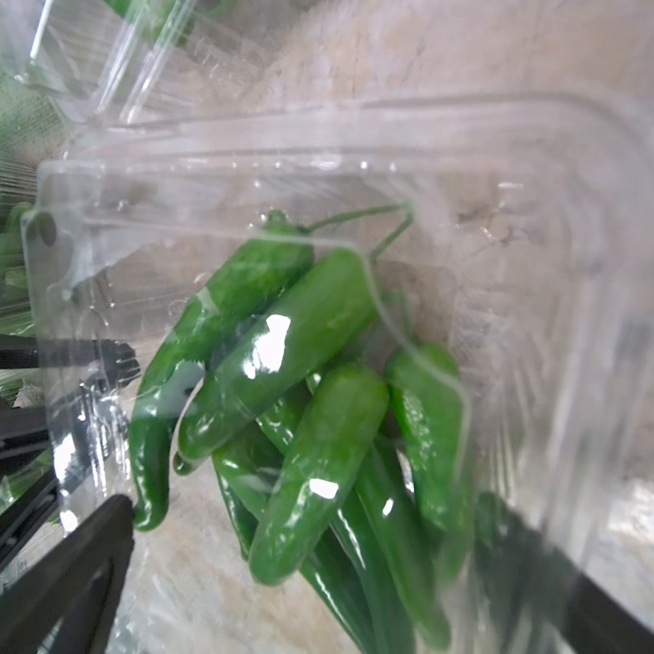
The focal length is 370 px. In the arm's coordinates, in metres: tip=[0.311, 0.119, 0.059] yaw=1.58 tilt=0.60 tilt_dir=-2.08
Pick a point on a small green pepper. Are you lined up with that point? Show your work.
Small green pepper: pixel (312, 471)
Where the gripper would land if lowered vertically: (304, 522)
Gap right in the picture ≈ 0.001 m
Gap up in the picture ≈ 0.013 m
Picture right, in the arm's axes = (cos(yaw), sin(yaw)) = (cos(1.58), sin(1.58)) = (-0.009, 1.000)
Picture up, in the arm's axes = (-sin(yaw), cos(yaw)) = (-1.000, -0.009)
Move = gap right × picture right + gap up × picture up = 0.001 × (-0.009, 1.000) + 0.013 × (-1.000, -0.009) = (-0.013, 0.001) m
New position = tip + move = (0.311, 0.119) + (-0.013, 0.001) = (0.298, 0.120) m
Length of the move = √((-0.013)² + 0.001²) = 0.013 m
Lined up (within 0.02 m)? 0.013 < 0.02, so yes
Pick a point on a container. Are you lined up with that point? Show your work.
Container: pixel (519, 276)
Where the gripper would land if lowered vertically: (304, 522)
Gap right in the picture ≈ 0.042 m
Gap up in the picture ≈ 0.059 m
Picture right, in the arm's axes = (cos(yaw), sin(yaw)) = (cos(1.58), sin(1.58)) = (-0.009, 1.000)
Picture up, in the arm's axes = (-sin(yaw), cos(yaw)) = (-1.000, -0.009)
Move = gap right × picture right + gap up × picture up = 0.042 × (-0.009, 1.000) + 0.059 × (-1.000, -0.009) = (-0.059, 0.041) m
New position = tip + move = (0.311, 0.119) + (-0.059, 0.041) = (0.252, 0.160) m
Length of the move = √((-0.059)² + 0.041²) = 0.072 m
Lined up (within 0.02 m)? 0.072 ≥ 0.02, so no
